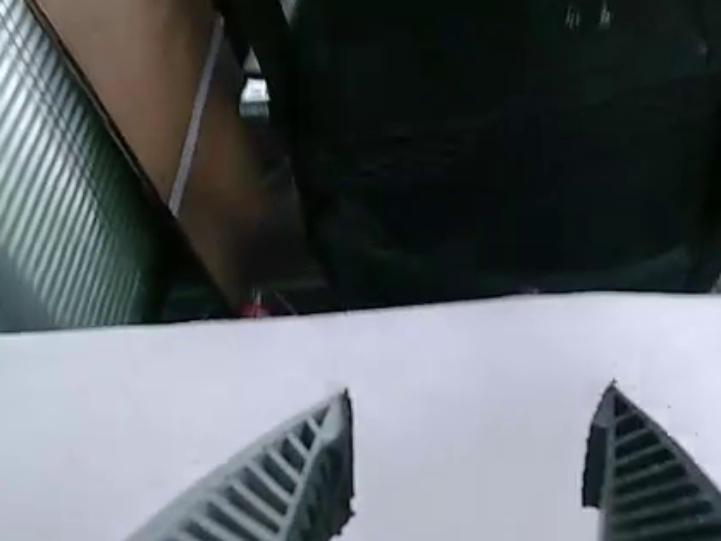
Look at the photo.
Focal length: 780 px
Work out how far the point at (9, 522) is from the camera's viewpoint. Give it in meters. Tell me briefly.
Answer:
From where the picture was taken, the point at (9, 522) is about 0.373 meters away.
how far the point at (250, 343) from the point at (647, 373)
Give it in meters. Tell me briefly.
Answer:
The distance from the point at (250, 343) to the point at (647, 373) is 0.197 meters.
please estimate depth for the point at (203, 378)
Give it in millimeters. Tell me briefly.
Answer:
Measured from the camera, the point at (203, 378) is 401 millimeters away.
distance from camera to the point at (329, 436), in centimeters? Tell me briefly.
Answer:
The camera is separated from the point at (329, 436) by 11.9 centimeters.
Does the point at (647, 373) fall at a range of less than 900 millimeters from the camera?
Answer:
yes
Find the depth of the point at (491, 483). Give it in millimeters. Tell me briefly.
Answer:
In this image, the depth of the point at (491, 483) is roughly 339 millimeters.
